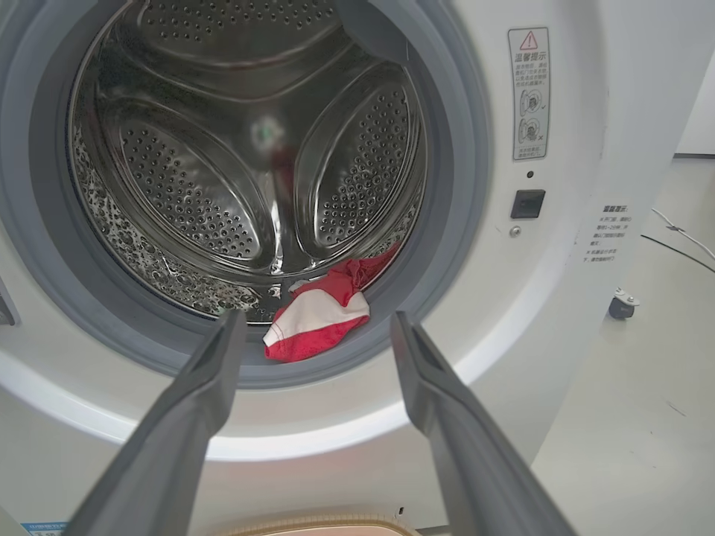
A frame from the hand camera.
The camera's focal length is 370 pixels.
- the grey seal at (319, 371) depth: 33 cm
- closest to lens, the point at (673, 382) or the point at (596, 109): The point at (596, 109)
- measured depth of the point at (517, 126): 25 cm
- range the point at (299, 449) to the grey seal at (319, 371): 9 cm
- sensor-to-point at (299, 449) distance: 35 cm
